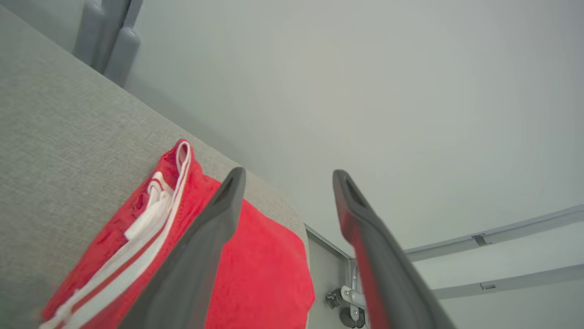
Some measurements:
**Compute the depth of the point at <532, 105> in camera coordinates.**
About 16.0 in.

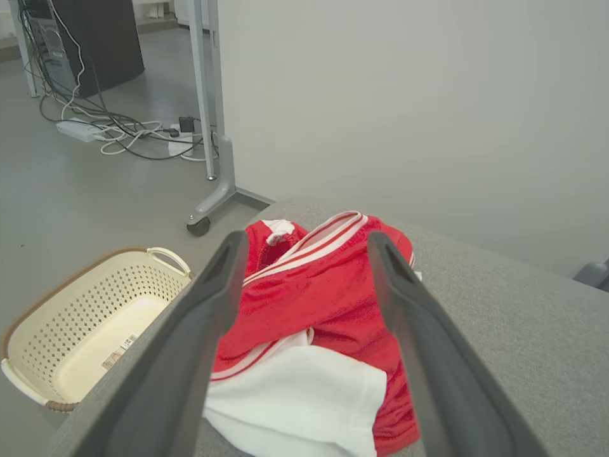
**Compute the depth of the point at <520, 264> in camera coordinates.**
About 17.3 in.

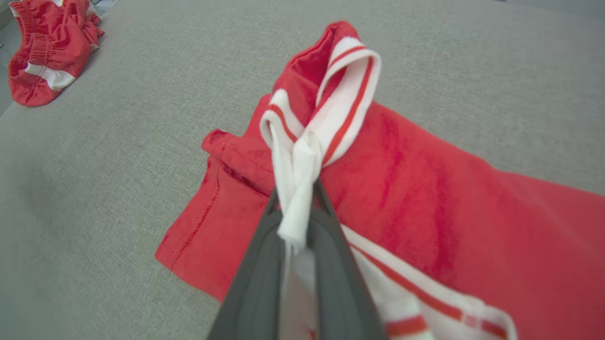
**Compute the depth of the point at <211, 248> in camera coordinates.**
About 5.7 in.

